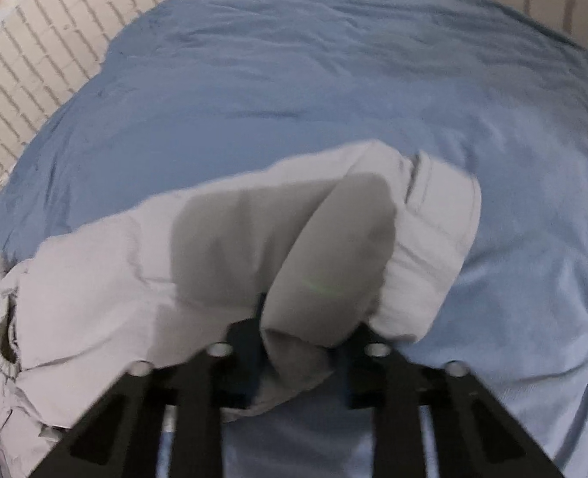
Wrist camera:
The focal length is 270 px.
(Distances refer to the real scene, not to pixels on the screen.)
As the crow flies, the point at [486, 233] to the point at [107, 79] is 36.9 inches.
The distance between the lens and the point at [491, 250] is 4.7 inches.
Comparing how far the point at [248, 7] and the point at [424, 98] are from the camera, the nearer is the point at [424, 98].
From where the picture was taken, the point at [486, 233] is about 4.9 inches away.
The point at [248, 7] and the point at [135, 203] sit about 19.4 inches from each other.
